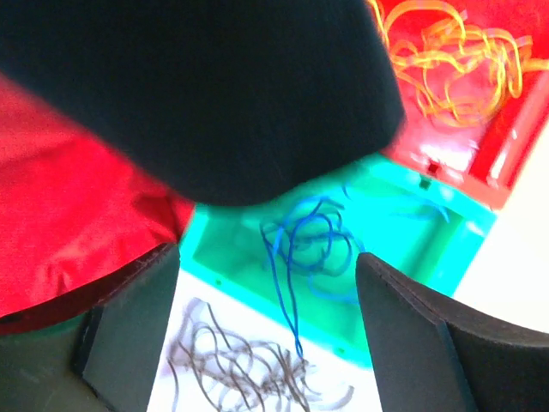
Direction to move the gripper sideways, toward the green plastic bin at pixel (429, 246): right.
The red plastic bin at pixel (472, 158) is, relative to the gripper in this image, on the right.
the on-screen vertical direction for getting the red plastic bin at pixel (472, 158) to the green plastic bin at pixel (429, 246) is down
